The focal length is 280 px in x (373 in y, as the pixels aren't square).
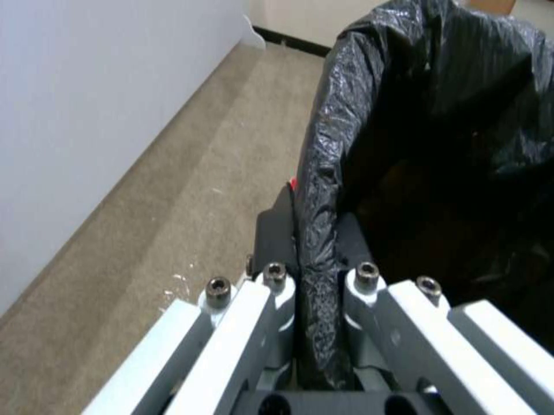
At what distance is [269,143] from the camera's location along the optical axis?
0.929 m

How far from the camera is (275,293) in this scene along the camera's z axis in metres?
0.090

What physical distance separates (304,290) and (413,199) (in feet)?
0.442

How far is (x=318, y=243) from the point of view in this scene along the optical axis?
95 mm

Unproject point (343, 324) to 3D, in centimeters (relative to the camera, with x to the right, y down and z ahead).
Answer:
(2.2, 2.8, 9.1)

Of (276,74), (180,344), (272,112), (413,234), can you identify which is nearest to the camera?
(180,344)

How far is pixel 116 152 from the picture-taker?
637mm

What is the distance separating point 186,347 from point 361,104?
94 millimetres

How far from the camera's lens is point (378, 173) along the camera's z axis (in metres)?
0.182

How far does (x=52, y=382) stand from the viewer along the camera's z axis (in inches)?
16.16

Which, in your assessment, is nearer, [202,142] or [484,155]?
[484,155]

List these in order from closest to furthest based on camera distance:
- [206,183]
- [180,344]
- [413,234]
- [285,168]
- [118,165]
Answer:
1. [180,344]
2. [413,234]
3. [118,165]
4. [206,183]
5. [285,168]

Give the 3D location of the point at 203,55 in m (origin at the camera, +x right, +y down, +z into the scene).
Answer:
(-0.269, -0.419, 1.030)

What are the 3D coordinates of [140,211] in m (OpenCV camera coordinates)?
(-0.316, 0.007, 0.650)

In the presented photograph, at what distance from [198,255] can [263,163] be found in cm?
32.8

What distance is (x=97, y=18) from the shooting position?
20.45 inches

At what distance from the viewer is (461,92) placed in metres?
0.148

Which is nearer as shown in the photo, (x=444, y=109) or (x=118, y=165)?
(x=444, y=109)

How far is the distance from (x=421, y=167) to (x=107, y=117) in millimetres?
622

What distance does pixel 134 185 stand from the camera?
697mm

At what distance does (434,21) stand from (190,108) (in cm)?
94.3

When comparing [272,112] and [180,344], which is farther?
[272,112]

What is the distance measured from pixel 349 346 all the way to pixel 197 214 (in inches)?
24.47
